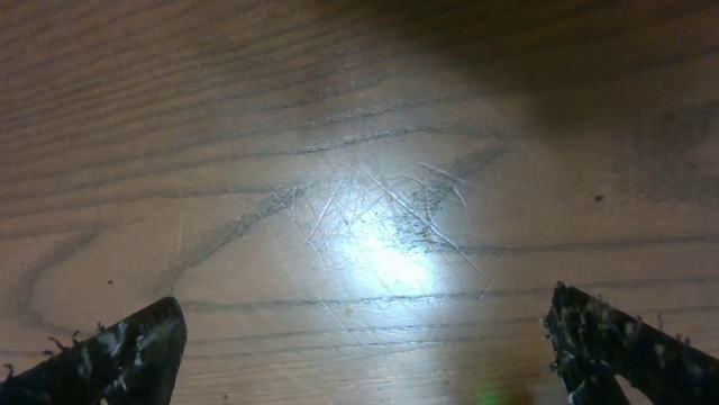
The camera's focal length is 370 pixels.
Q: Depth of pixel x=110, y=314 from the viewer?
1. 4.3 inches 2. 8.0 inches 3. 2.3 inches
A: 2
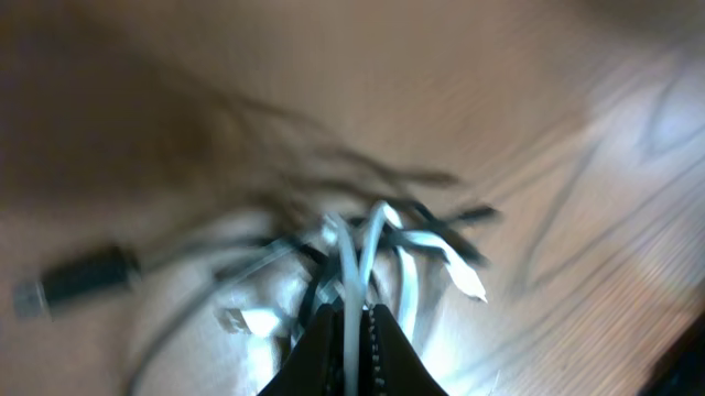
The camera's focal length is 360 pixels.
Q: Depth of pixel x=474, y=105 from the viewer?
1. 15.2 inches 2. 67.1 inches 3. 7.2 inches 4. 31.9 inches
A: 3
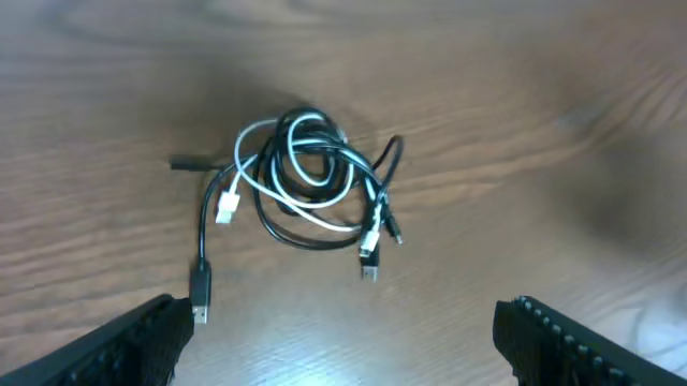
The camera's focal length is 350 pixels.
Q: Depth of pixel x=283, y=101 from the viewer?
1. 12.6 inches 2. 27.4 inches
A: 1
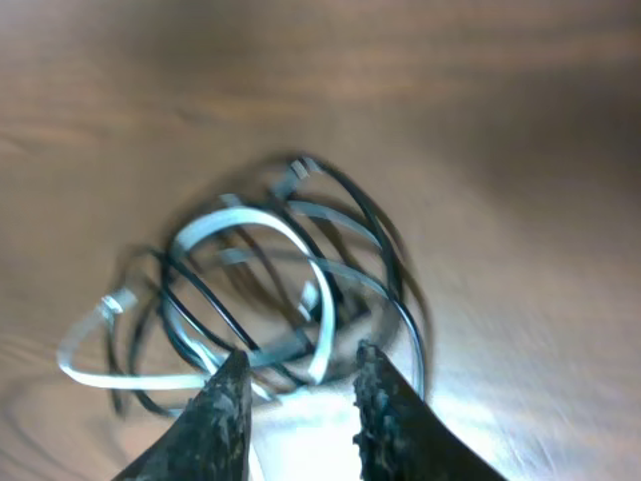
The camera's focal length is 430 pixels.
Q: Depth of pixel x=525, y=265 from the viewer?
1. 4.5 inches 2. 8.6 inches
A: 2
